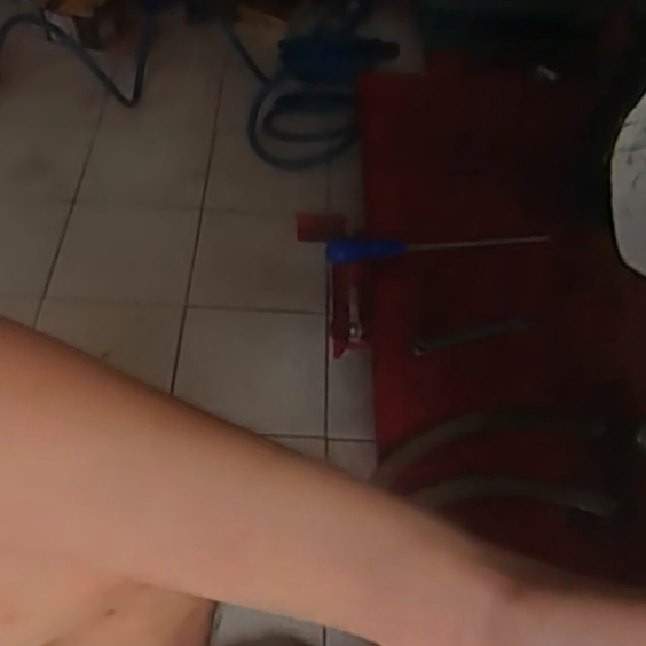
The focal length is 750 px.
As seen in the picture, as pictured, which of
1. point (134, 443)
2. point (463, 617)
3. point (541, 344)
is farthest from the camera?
point (541, 344)

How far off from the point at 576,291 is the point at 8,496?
669 mm

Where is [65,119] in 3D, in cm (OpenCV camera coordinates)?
(-41.3, -32.7, 119.1)

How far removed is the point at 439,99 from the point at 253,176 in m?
0.30

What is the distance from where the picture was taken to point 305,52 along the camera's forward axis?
4.032 ft

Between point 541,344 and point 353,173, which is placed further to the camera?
point 353,173

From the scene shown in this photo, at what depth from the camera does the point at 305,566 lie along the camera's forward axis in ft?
0.80

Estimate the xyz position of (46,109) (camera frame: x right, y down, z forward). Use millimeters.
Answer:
(-447, -345, 1198)

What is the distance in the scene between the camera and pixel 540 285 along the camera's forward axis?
32.05 inches

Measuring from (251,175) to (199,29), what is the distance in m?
0.36

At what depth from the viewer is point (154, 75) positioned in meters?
1.24

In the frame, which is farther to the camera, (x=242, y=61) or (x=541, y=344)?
(x=242, y=61)

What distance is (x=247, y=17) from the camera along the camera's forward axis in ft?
4.45

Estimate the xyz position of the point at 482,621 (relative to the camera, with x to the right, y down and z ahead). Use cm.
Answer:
(4.7, 8.8, 22.1)

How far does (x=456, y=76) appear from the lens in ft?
3.50

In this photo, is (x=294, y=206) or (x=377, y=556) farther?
(x=294, y=206)

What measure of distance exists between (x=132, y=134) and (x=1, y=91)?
0.847ft

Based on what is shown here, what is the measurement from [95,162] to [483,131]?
0.59 metres

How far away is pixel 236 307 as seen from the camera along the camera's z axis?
1.04 m

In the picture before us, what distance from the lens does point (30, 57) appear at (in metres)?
1.22

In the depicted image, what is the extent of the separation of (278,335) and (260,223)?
183mm

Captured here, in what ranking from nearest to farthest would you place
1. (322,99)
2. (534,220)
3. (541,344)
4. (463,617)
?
(463,617)
(541,344)
(534,220)
(322,99)

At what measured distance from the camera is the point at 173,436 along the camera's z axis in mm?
258
